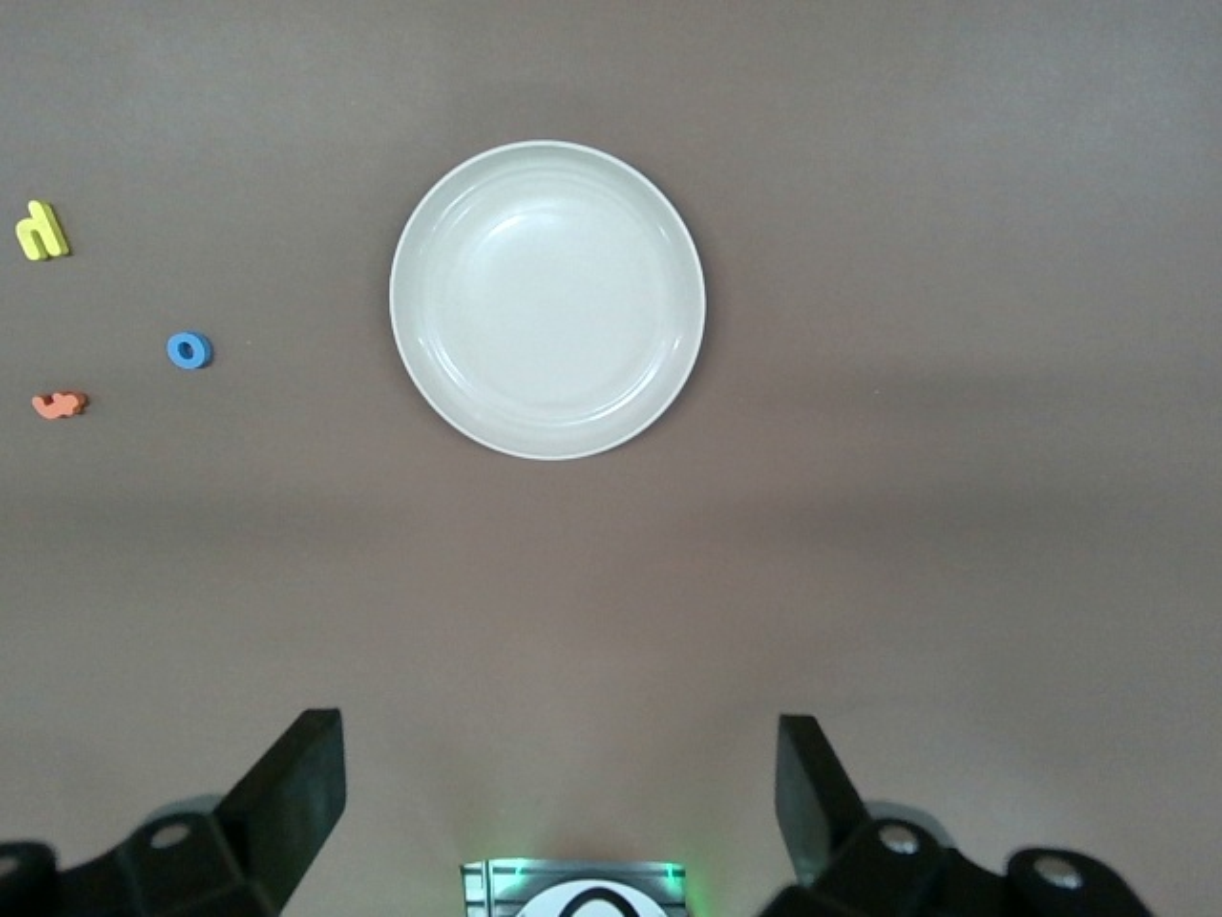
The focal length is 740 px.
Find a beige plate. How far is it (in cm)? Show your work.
Location: (547, 302)
Edge pixels: (547, 142), (547, 459)
Apparent size = 459 − 142 = 317 px
Real size ≈ 19.9 cm
Depth = focal length × real size ÷ apparent size = 740 × 19.9 ÷ 317 = 46.5 cm
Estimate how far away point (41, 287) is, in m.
0.485
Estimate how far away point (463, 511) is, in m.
0.537
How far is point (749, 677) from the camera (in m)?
0.580
